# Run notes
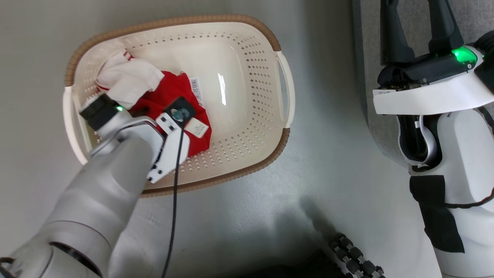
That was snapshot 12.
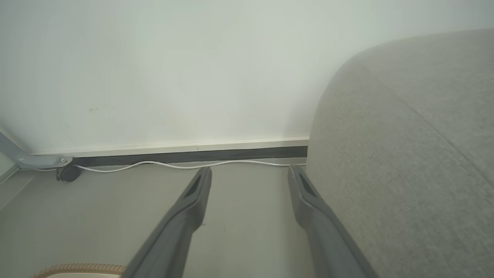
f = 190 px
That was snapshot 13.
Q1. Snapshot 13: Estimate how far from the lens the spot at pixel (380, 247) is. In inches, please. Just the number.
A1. 5.3

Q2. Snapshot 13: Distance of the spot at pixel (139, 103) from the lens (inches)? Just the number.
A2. 19.5

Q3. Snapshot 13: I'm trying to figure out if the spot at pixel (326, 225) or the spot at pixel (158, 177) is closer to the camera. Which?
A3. spot at pixel (326, 225)

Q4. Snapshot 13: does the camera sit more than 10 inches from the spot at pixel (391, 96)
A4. No.

